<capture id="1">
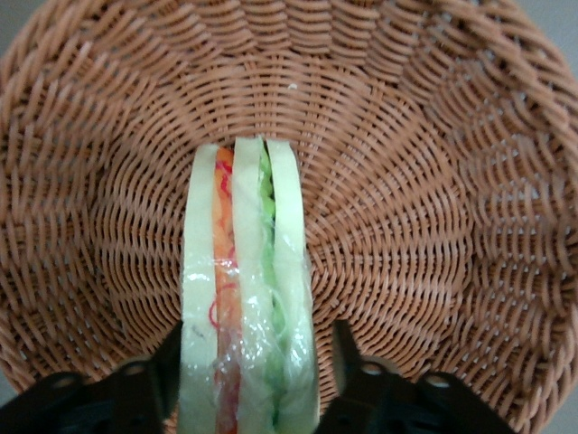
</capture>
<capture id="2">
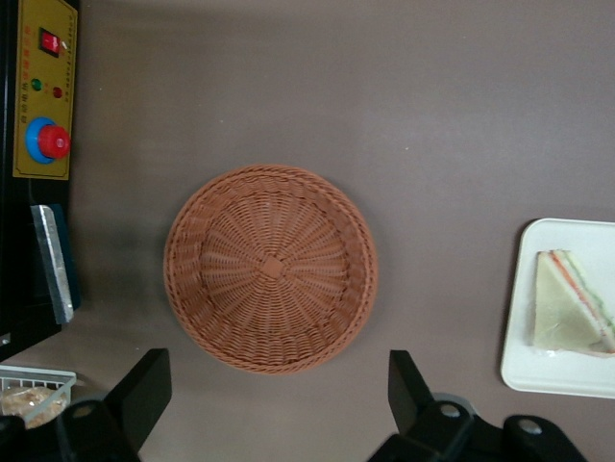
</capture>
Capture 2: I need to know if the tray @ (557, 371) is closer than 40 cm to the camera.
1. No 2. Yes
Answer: 1
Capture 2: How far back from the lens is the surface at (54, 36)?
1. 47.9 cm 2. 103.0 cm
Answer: 1
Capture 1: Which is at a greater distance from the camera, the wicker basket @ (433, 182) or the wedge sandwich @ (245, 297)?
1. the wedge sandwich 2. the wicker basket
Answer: 2
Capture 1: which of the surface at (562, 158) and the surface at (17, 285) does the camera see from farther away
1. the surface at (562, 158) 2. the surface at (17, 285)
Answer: 2
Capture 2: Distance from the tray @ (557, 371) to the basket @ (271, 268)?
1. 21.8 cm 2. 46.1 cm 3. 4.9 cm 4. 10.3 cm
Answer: 2
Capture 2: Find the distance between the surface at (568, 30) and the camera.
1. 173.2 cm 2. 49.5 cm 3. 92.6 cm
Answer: 2
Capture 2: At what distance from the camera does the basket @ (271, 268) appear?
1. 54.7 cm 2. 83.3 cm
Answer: 1
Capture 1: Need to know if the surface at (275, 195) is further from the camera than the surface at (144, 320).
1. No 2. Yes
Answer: 1
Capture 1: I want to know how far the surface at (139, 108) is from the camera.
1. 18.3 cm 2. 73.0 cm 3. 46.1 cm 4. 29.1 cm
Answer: 1
